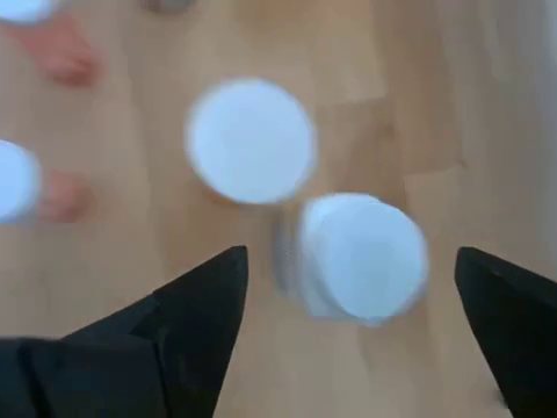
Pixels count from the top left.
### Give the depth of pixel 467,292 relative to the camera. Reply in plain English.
Its depth is about 9.1 cm.

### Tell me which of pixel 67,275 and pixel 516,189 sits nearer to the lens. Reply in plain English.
Pixel 67,275 is closer to the camera.

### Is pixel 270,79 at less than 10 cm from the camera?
No

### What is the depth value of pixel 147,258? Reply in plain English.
About 18.7 cm.

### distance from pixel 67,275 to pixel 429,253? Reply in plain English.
Estimated: 19.3 cm.

